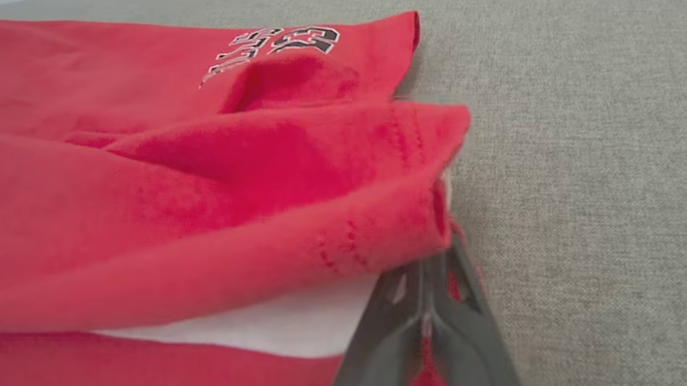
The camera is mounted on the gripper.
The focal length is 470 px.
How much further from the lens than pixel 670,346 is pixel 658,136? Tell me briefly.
1.7 in farther.
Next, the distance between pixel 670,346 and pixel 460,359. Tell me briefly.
Best guess: 2.9 in.
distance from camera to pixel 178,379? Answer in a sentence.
The depth is 5.3 in.
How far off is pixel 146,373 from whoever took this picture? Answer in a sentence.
I'd estimate 5.5 in.
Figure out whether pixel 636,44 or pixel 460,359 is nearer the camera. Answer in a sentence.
The nearer one is pixel 460,359.
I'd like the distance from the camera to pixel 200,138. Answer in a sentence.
I'd say 5.8 in.
